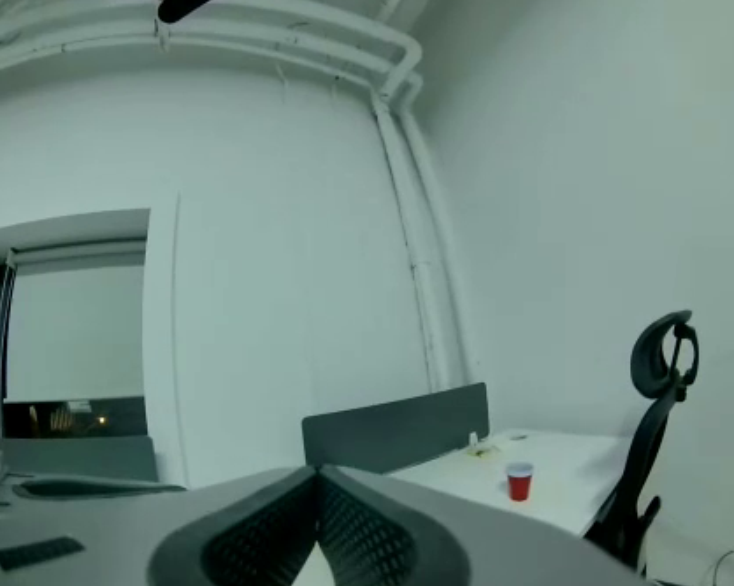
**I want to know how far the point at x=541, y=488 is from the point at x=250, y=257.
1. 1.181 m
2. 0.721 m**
1

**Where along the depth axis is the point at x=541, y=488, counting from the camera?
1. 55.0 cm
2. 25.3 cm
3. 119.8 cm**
1

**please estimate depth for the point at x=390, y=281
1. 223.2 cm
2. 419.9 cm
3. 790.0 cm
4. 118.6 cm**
4

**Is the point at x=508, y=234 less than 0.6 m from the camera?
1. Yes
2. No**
2

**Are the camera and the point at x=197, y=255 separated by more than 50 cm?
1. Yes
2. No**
1

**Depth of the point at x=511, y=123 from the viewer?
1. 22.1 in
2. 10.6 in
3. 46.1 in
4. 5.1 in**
3

